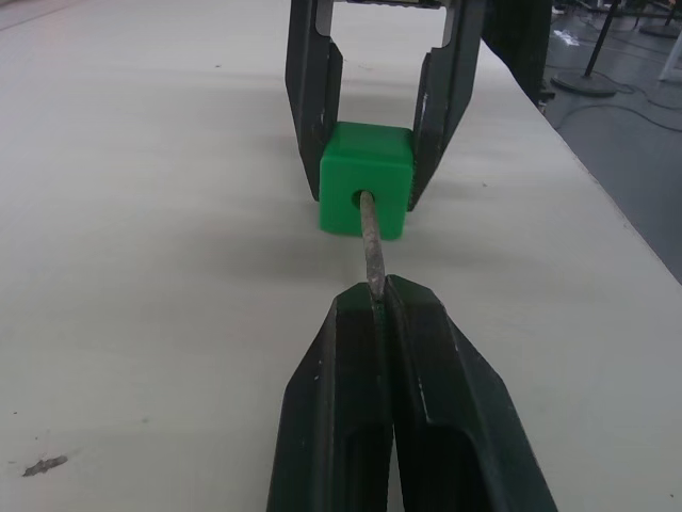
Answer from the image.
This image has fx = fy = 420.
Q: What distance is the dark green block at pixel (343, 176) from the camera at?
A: The photo places the dark green block at pixel (343, 176) at a depth of 13.0 cm.
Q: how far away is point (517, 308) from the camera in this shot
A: As far as I can tell, point (517, 308) is 12.3 cm from the camera.
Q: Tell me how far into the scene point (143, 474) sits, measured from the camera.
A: The depth of point (143, 474) is 8.3 cm.
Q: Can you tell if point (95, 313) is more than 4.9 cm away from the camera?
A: yes
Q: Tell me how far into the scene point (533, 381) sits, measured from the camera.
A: As far as I can tell, point (533, 381) is 10.4 cm from the camera.
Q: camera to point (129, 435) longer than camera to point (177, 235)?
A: no
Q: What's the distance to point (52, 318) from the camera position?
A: In this image, the depth of point (52, 318) is roughly 11.3 cm.
